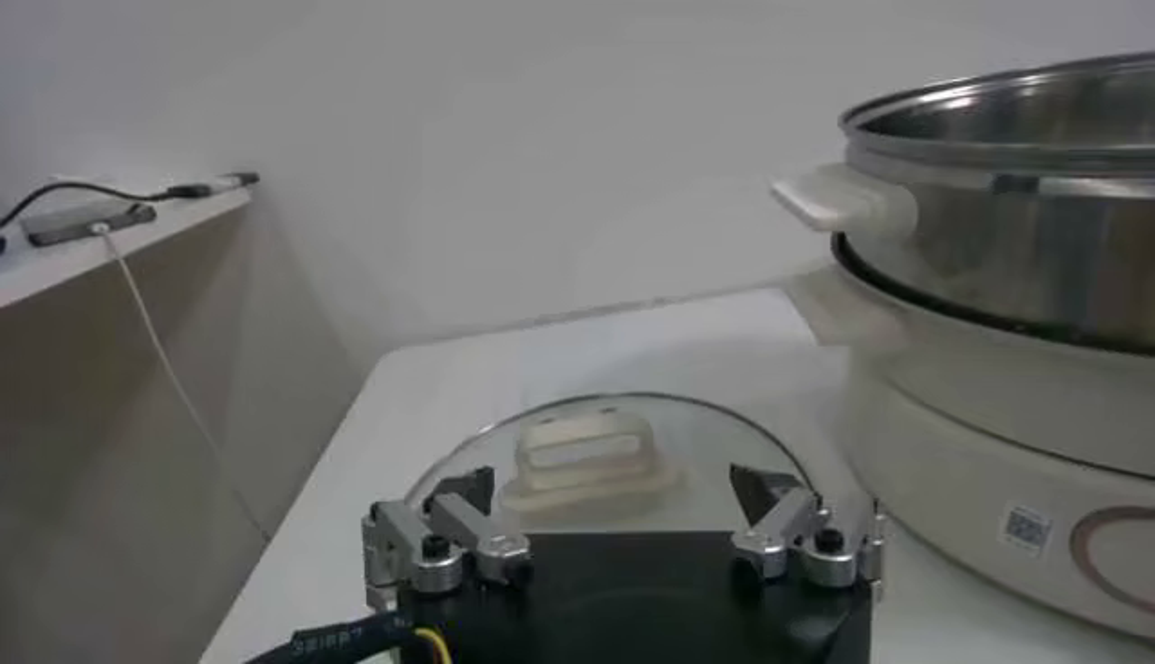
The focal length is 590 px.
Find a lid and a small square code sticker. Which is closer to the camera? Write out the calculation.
Lid: at (607, 462), depth ≈ 37.9 cm
Small square code sticker: at (1024, 524), depth ≈ 26.6 cm
Comparison: 26.6 < 37.9
Closer: small square code sticker
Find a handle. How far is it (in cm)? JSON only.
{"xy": [843, 201], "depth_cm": 27.7}
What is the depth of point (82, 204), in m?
0.498
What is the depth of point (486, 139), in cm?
62.9
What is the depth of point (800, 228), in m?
0.670
